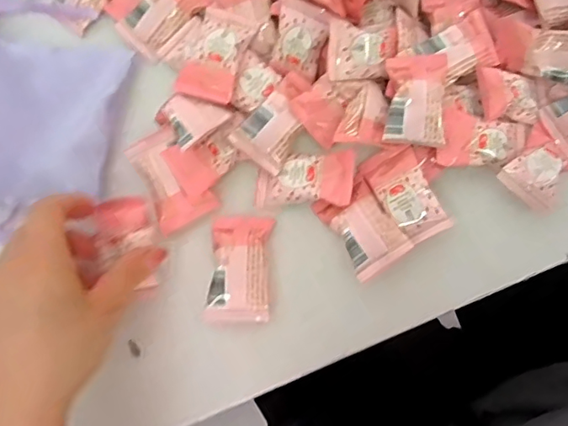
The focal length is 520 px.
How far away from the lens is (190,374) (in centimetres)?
36.5

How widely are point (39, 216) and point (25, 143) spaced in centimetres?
8.7

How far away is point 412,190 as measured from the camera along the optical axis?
34.1 centimetres

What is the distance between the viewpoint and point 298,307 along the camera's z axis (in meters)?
0.357

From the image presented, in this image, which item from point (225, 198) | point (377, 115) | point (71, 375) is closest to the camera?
point (71, 375)

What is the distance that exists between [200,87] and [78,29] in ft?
0.399

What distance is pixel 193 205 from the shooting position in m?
0.380

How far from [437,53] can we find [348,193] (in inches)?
4.47

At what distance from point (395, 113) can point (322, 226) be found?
0.304 feet

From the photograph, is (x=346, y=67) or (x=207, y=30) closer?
(x=346, y=67)

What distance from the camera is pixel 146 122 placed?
410mm

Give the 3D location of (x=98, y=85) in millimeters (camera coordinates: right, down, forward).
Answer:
(-130, -94, 404)

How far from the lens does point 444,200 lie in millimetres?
356

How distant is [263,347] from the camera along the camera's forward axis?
13.97 inches

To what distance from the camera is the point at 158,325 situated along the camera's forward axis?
0.373 meters

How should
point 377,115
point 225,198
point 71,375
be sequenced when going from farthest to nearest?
point 225,198
point 377,115
point 71,375

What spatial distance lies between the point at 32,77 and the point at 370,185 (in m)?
0.250

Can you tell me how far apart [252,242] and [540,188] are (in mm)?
195

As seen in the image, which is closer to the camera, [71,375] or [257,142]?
[71,375]

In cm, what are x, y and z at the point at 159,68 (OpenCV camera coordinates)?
(-9.1, -11.0, 41.2)

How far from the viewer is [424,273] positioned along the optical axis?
348 mm

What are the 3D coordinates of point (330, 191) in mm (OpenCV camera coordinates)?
(33, -15, 355)
